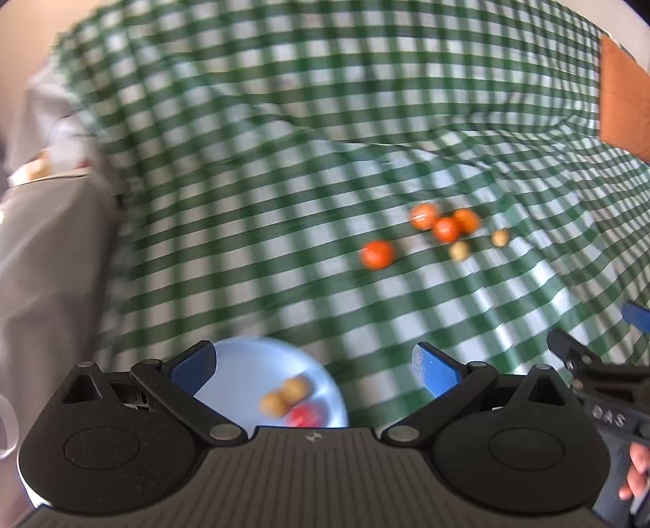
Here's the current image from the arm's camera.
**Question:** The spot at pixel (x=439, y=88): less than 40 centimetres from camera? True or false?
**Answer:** false

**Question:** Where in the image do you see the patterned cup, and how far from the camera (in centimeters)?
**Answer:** No patterned cup in view, so I can't say.

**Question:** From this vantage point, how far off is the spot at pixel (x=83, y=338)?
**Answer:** approx. 28.7 centimetres

